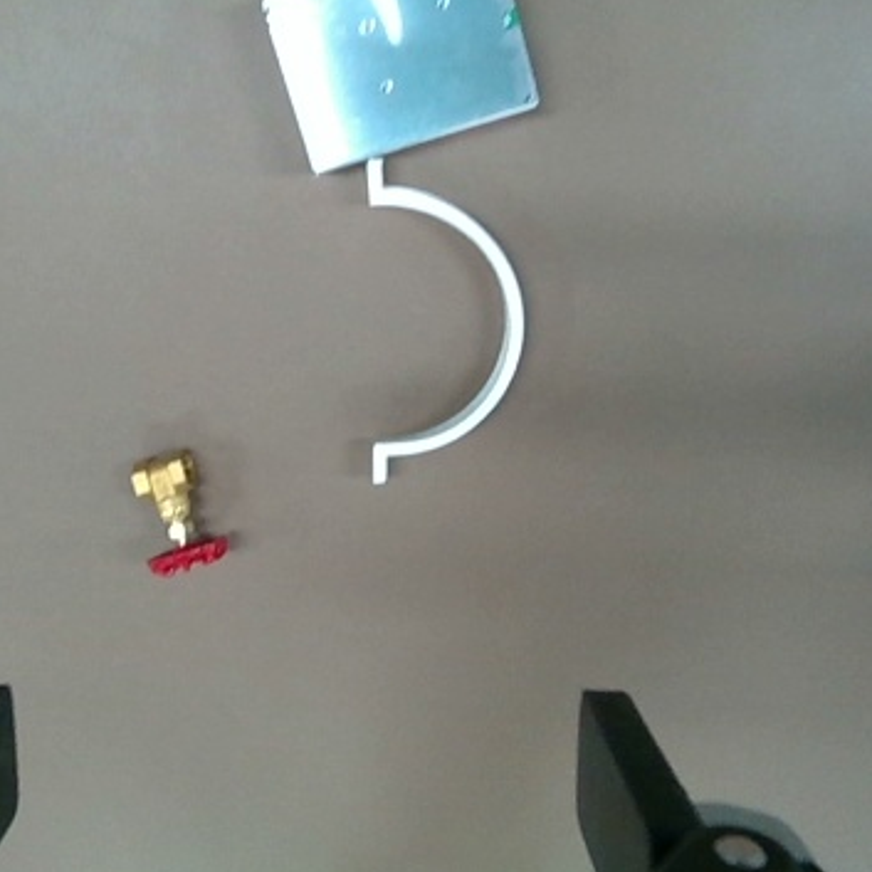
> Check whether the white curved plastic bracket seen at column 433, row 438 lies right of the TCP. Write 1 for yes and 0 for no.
1
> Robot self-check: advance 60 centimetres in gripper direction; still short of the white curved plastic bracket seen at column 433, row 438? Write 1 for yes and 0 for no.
0
